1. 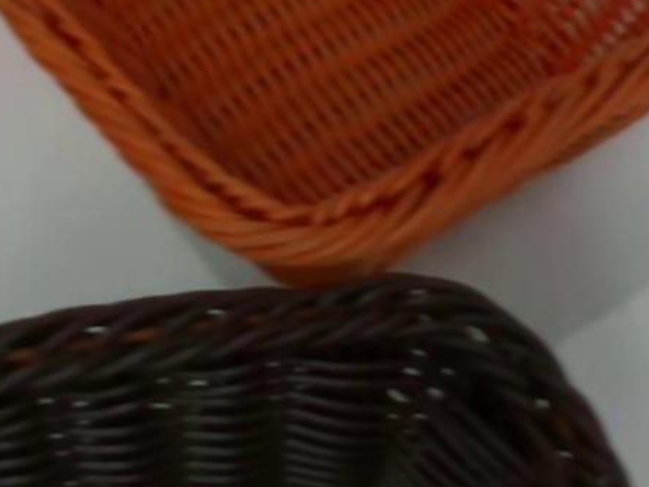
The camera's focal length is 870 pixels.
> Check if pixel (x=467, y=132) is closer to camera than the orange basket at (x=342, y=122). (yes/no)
yes
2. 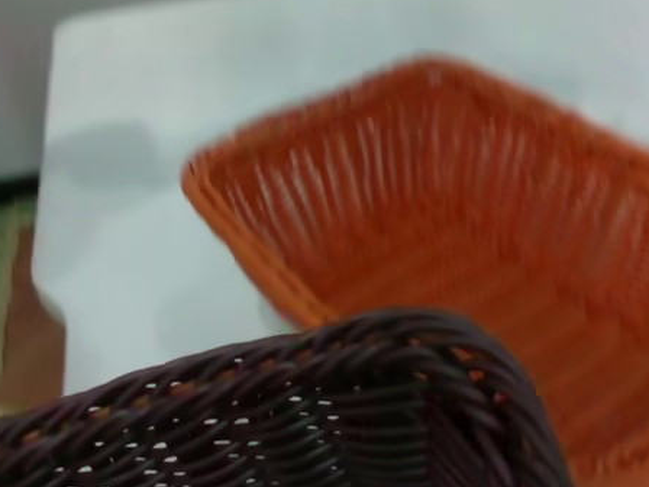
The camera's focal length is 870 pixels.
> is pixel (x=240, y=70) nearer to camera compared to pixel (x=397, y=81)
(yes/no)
no
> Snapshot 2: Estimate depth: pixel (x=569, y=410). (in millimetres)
around 415 millimeters
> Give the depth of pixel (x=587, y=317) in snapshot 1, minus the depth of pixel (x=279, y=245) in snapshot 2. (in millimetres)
-210 millimeters
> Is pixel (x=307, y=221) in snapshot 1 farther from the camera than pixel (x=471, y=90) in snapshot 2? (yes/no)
no
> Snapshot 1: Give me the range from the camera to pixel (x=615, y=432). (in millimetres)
around 266 millimeters
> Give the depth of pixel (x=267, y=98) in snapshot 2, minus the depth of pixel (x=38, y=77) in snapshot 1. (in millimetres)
395 millimeters
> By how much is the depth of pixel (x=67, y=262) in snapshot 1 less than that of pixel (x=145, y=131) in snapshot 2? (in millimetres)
398 millimeters
